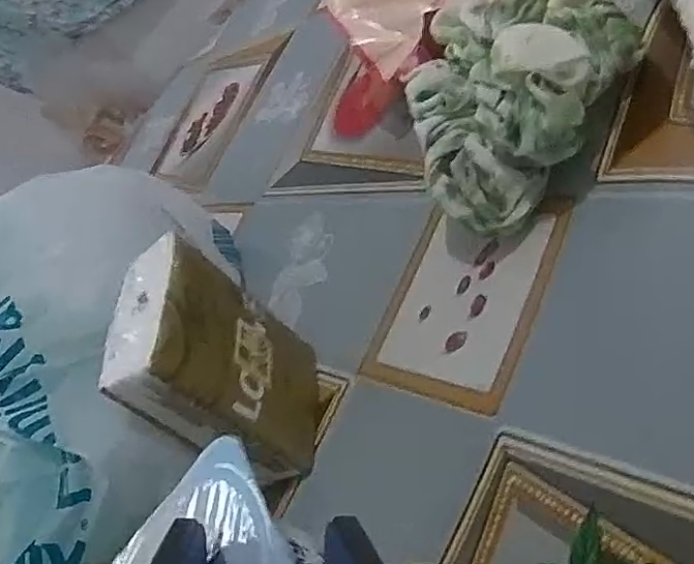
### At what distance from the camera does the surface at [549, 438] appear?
0.169 m

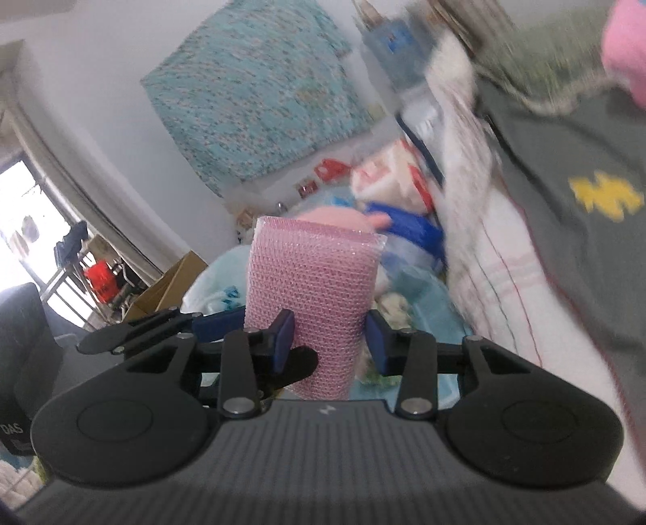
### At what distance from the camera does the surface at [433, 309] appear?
0.224 m

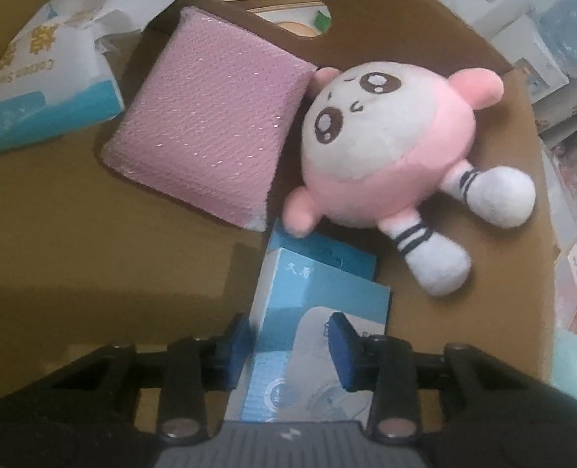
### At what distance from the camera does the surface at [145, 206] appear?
0.169 m

